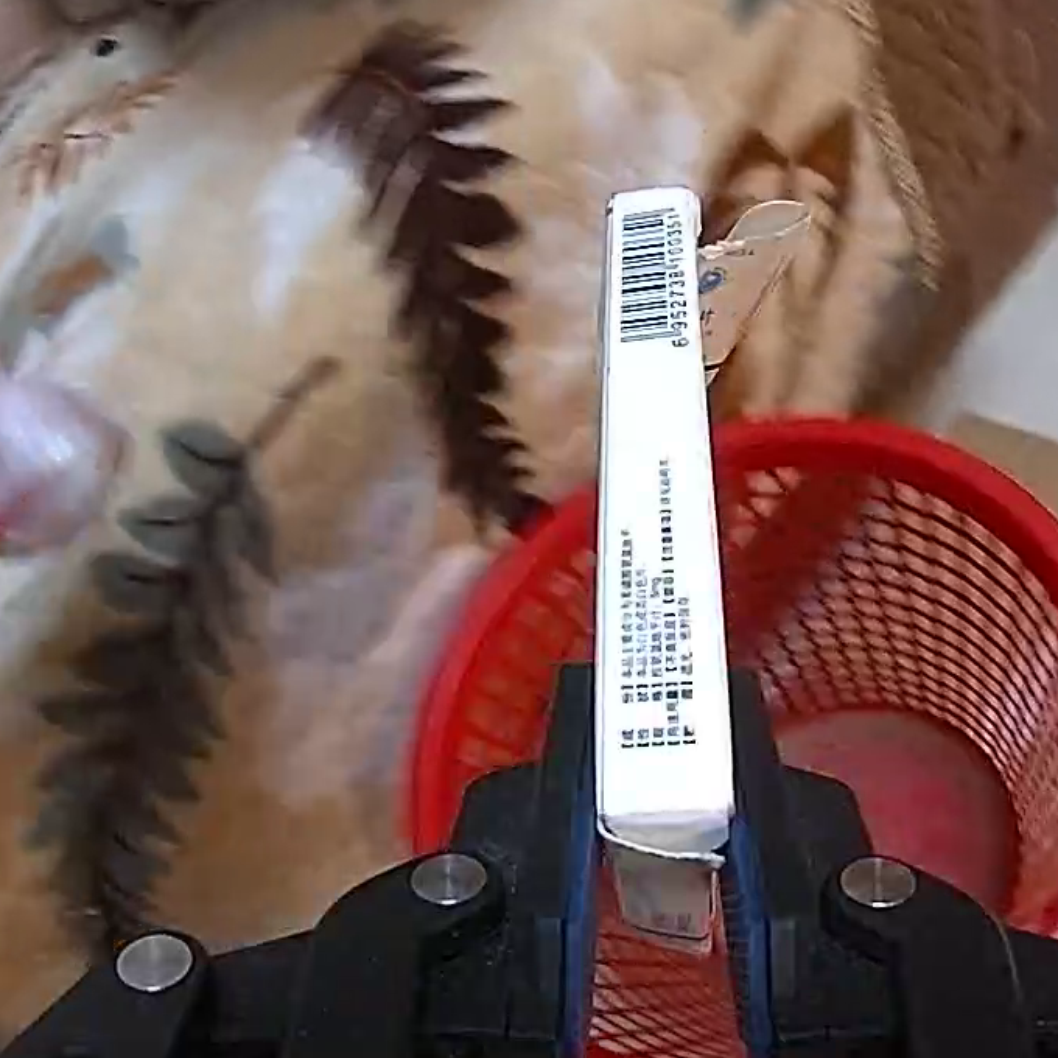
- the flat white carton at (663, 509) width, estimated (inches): 0.6
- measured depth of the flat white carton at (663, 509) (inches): 4.6
